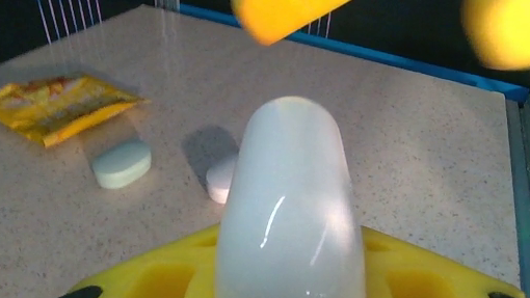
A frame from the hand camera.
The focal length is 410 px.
Farther one, the yellow packet or the pale-green case?
Answer: yellow packet
Tell me how wide the pale-green case is. I need it in inches.
Answer: 2
